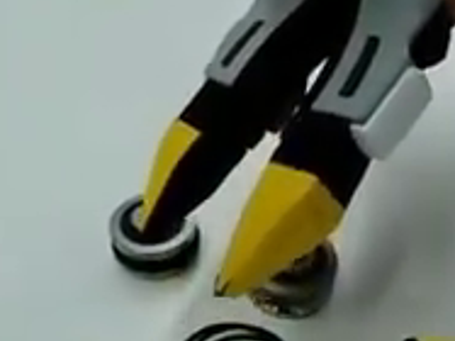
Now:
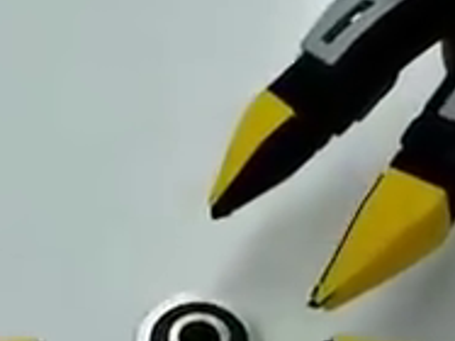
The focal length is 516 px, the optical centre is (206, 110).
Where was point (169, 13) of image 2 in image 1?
[158, 17]
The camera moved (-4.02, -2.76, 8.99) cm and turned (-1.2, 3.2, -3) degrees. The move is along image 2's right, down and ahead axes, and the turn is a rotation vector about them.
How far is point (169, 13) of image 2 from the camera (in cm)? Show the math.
Match in image 1: (158, 17)
Lens distortion: small
With the camera's turn undone = (158, 17) rotated by (1.2, -3.2, 3) degrees = (134, 2)
Shift in x = 134 − 169 = -35 px
Pixels from centre = 134 − 206 = -72 px
Depth = (focal length × move right − pixels from centre × move ahead) / shift = (516 × (-4.02) − (-72) × 8.99) / (-35) = (-2074.32 − (-647.28)) / (-35) = -1427.04 / (-35) = 40.8 cm
